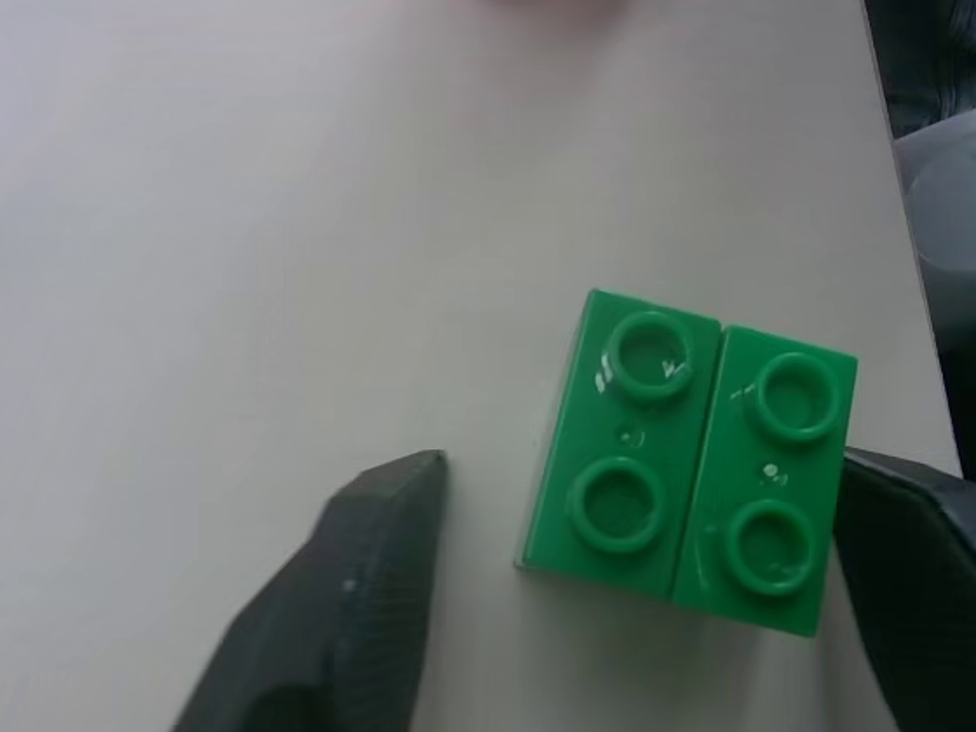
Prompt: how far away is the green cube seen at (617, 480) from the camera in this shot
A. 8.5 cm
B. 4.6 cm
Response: A

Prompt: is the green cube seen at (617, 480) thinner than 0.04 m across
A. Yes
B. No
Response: A

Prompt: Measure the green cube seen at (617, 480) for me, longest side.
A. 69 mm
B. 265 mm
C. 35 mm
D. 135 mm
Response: C

